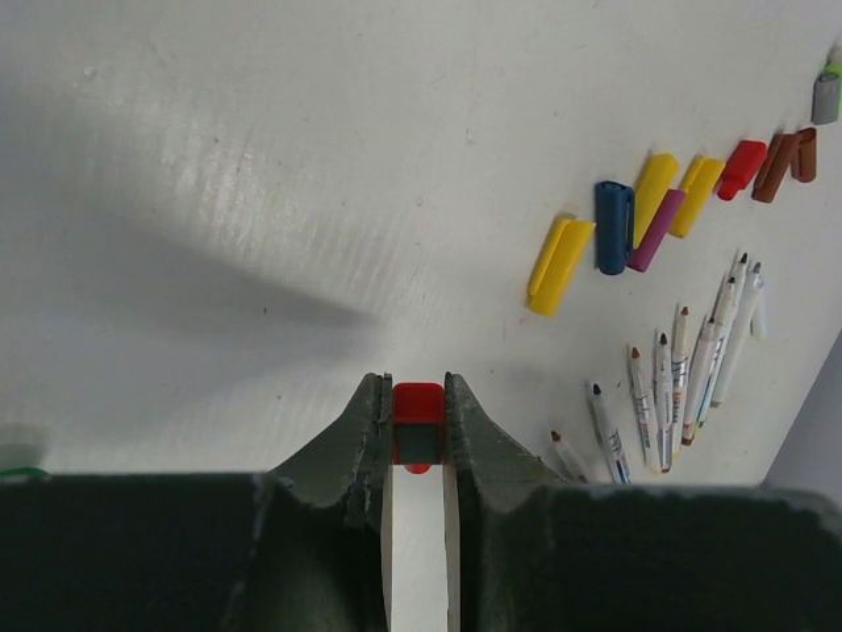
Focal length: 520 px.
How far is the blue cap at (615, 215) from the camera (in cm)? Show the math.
Physical size ≈ 4.0 cm
Opposite edges: (615, 182), (615, 274)
Size in the image = 274 − 182 = 92 px
Distance from the camera = focal length × physical size / size in the image = 520 × 4.0 / 92 = 22.6 cm
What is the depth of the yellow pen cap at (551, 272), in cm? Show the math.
Physical size ≈ 3.9 cm
Opposite edges: (534, 311), (576, 220)
Size in the image = √((576 − 534)² + (311 − 220)²) = 100 px
Distance from the camera = focal length × physical size / size in the image = 520 × 3.9 / 100 = 20.3 cm
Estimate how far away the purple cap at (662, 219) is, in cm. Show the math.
Physical size ≈ 4.1 cm
Opposite edges: (634, 268), (679, 191)
Size in the image = √((679 − 634)² + (268 − 191)²) = 89 px
Distance from the camera = focal length × physical size / size in the image = 520 × 4.1 / 89 = 24.0 cm
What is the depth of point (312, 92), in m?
0.127
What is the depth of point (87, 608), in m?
0.029
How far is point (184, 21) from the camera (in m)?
0.106
